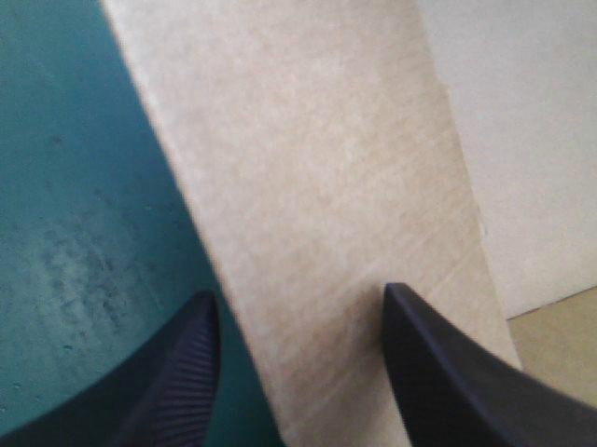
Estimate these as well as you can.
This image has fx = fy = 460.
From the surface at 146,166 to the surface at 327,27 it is 0.11 metres.
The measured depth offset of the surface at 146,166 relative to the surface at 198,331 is 0.11 metres.
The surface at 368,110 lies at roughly 0.13 metres from the camera.
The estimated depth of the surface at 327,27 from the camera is 0.12 metres.
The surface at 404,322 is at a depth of 0.10 metres.
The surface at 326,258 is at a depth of 0.11 metres.
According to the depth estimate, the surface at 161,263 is 0.21 metres from the camera.
